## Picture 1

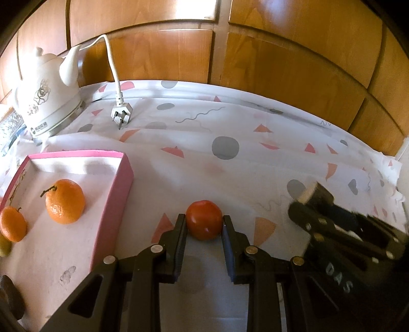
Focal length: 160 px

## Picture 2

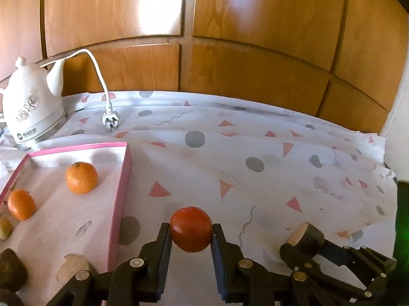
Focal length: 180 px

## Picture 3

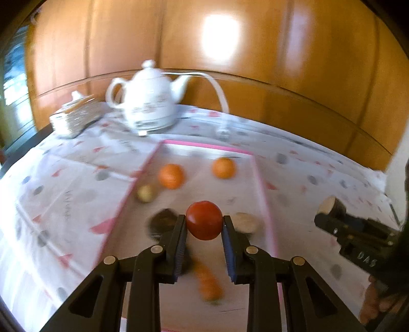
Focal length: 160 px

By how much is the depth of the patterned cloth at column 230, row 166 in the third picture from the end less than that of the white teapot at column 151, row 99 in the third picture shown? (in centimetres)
15.9cm
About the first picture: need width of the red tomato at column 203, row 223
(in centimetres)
Approx. 2.6cm
